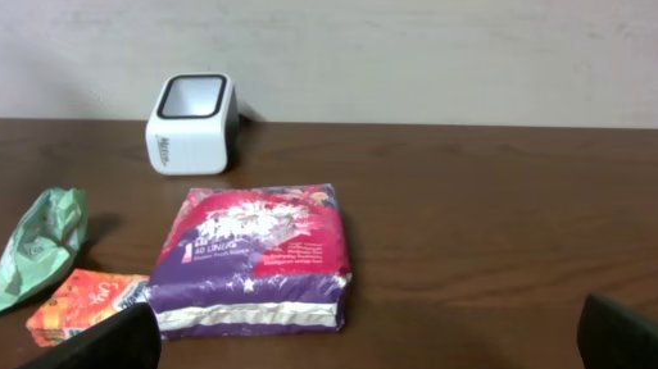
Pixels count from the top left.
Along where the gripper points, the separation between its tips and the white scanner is 37.8 centimetres.
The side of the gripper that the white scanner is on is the left.
